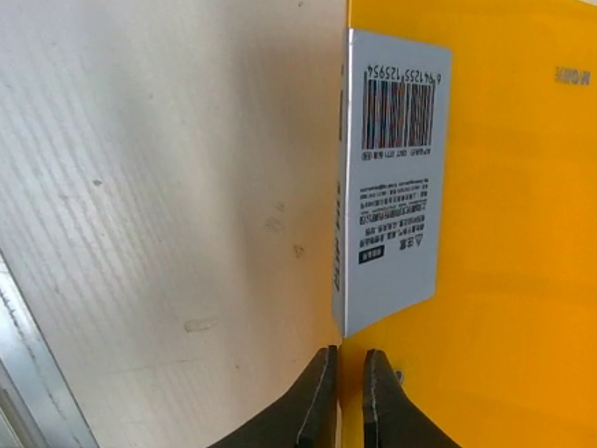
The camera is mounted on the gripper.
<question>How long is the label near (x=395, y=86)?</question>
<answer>7.1 cm</answer>
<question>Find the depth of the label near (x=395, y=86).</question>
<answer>12.6 cm</answer>
